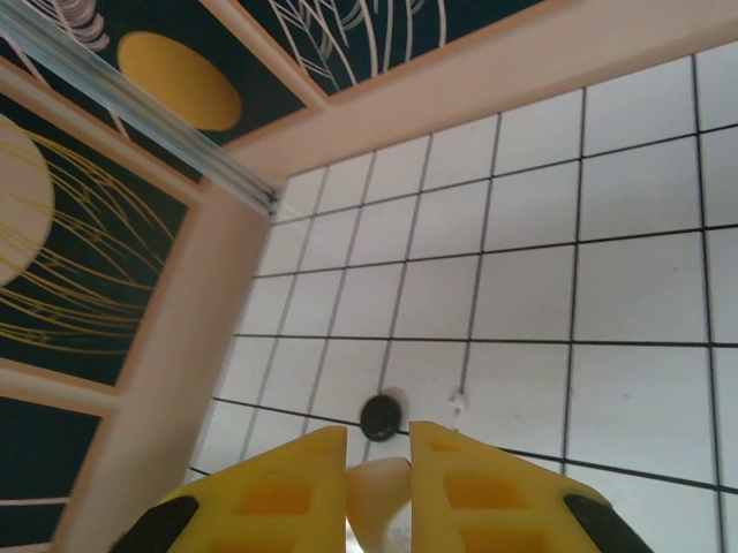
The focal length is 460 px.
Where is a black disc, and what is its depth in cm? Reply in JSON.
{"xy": [381, 419], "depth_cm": 46.7}
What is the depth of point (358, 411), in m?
0.510
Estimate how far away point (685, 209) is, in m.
0.389
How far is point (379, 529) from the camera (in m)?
0.092
